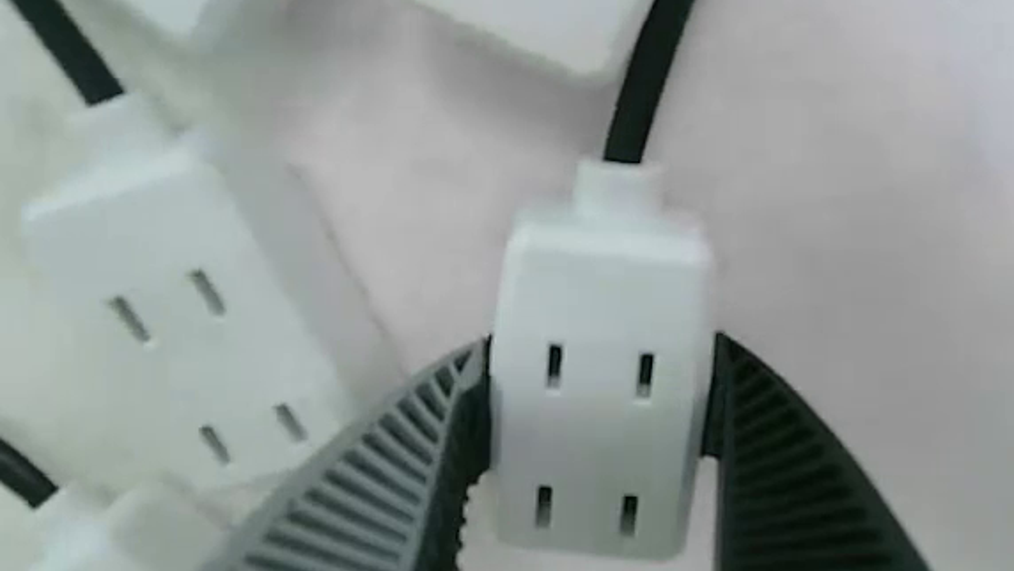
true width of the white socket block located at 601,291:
3 cm
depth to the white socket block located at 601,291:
10 cm
